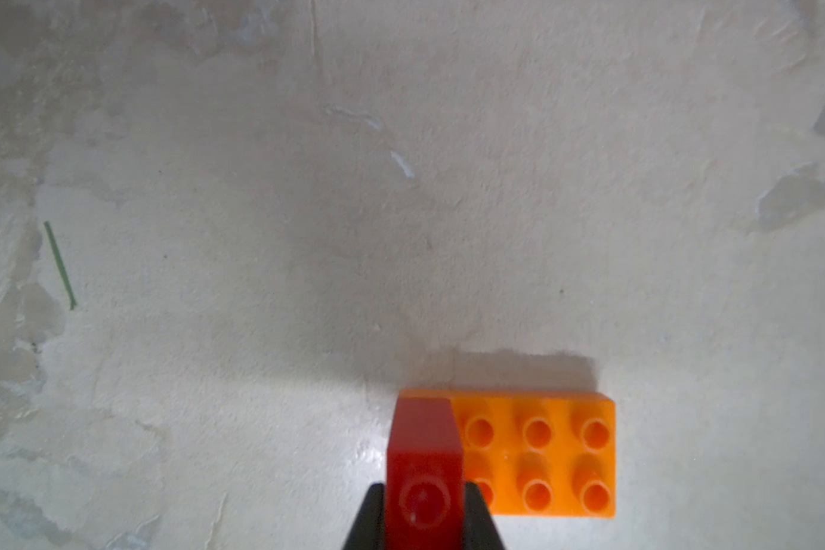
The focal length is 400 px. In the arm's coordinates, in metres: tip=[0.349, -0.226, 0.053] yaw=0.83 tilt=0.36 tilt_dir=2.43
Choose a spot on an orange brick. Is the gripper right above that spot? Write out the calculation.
Orange brick: at (549, 457)
Spot straight below the gripper: (428, 505)
Error right in the image ≈ 0.036 m
Error up in the image ≈ -0.002 m
Image right, in the arm's axes = (cos(yaw), sin(yaw)) = (cos(0.83), sin(0.83)) = (0.675, 0.738)
Image up, in the arm's axes = (-sin(yaw), cos(yaw)) = (-0.738, 0.675)
Move = error right × image right + error up × image up = 0.036 × (0.675, 0.738) + (-0.002) × (-0.738, 0.675) = (0.026, 0.025) m
New position = tip + move = (0.349, -0.226) + (0.026, 0.025) = (0.375, -0.201) m
Length of the move = √(0.026² + 0.025²) = 0.036 m
Lined up (within 0.02 m)? 0.036 ≥ 0.02, so no
